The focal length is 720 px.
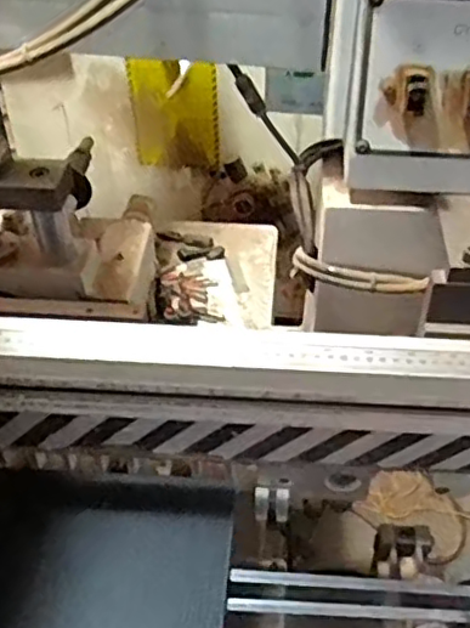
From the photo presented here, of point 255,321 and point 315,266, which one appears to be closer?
point 315,266

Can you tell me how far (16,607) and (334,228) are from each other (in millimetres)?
418

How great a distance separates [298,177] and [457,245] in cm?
17.0

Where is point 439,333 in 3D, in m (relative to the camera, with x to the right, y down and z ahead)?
(0.158, 0.015, 0.546)

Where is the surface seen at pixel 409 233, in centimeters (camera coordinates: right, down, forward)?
(15.1, -6.9, 60.7)

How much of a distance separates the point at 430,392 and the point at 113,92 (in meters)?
1.372

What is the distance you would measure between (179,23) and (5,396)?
32.8cm

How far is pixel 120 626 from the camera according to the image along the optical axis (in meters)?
0.609

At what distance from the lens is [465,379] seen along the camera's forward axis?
53.7cm

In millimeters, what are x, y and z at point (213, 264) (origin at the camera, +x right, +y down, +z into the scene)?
(-32, -77, 1114)

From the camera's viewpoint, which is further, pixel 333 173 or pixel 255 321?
pixel 255 321

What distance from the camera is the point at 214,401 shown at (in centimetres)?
57.8

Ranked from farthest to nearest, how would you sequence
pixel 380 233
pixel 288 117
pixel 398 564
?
pixel 288 117 → pixel 398 564 → pixel 380 233

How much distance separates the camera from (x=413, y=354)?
0.539 metres

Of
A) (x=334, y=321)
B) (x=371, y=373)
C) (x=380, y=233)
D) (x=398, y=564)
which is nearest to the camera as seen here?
(x=371, y=373)

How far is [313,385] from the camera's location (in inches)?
21.94

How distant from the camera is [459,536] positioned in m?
1.662

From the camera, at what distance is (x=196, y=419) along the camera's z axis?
0.594 meters

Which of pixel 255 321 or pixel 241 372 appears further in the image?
pixel 255 321

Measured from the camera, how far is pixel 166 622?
0.611 meters

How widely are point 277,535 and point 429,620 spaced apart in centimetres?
73.5

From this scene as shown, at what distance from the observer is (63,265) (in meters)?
0.855

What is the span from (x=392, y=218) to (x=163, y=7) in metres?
0.250
